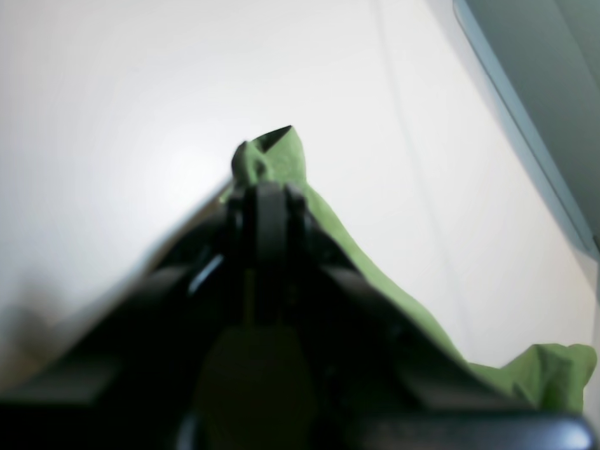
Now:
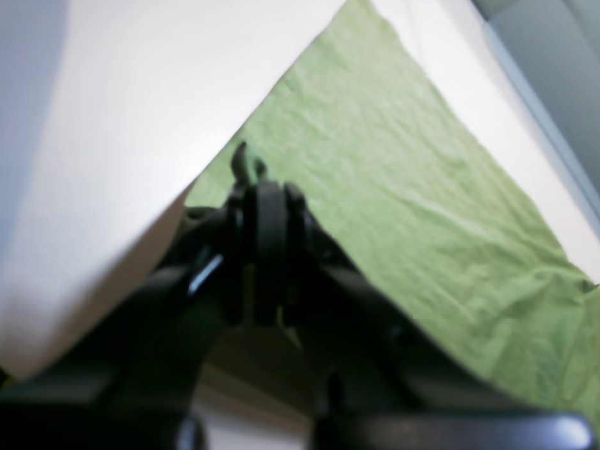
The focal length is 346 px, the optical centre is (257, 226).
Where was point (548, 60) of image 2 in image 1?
[524, 37]
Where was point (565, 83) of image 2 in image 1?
[541, 63]
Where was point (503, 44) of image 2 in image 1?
[478, 17]
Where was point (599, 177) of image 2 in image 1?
[568, 163]
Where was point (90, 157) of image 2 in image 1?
out of view
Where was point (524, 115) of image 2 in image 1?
[495, 97]
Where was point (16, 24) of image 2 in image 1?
out of view
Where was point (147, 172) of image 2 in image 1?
[12, 204]
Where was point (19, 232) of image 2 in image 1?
out of view
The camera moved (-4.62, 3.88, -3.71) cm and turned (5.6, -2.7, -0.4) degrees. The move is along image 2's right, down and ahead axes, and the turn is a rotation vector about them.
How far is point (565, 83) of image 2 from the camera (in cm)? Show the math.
Match in image 1: (541, 63)
Lens distortion: too large to triangulate
Depth by eye ≈ 55.4 cm
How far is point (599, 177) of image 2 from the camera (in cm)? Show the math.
Match in image 1: (568, 163)
Lens distortion: too large to triangulate
Depth by eye ≈ 61.2 cm
